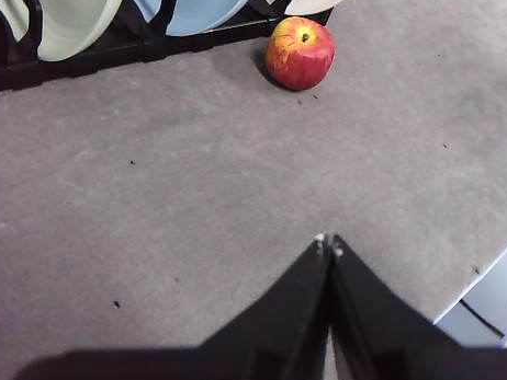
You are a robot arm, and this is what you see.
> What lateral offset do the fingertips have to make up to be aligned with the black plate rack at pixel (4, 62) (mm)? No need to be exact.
265 left
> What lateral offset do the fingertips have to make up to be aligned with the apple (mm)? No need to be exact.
26 left
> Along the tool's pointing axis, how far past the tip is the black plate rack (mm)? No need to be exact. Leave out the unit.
294
